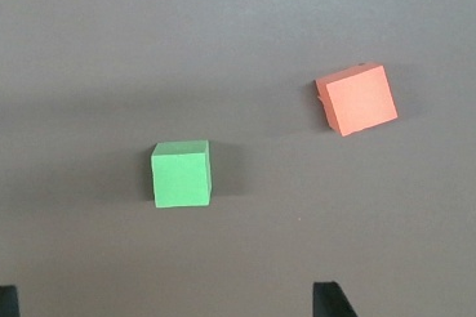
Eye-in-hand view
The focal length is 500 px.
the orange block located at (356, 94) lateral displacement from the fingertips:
Right by 17.6 centimetres
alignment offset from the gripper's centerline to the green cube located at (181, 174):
Left by 0.6 centimetres and down by 5.5 centimetres
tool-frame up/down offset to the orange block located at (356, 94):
Up by 3.3 centimetres
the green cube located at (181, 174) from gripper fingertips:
37.8 centimetres
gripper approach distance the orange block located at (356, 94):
35.6 centimetres
